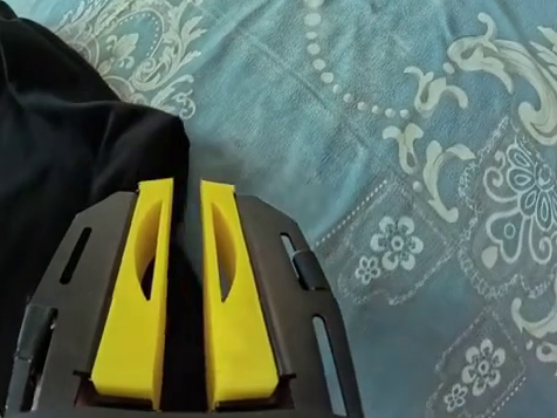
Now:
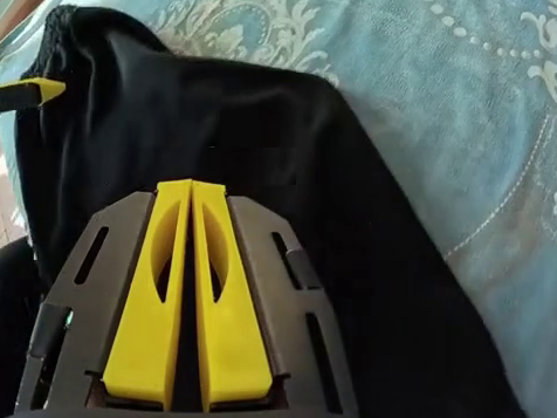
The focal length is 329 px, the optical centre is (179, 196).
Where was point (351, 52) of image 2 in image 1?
[217, 80]
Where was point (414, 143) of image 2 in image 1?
[241, 180]
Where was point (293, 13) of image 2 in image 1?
[182, 30]
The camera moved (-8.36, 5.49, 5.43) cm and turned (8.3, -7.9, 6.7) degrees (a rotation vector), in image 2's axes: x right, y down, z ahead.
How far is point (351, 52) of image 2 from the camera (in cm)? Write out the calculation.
Match in image 1: (217, 80)
Lens distortion: too large to triangulate
Estimated depth ≈ 24.8 cm
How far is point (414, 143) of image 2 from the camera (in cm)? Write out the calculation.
Match in image 1: (241, 180)
Lens distortion: too large to triangulate
Estimated depth ≈ 20.1 cm
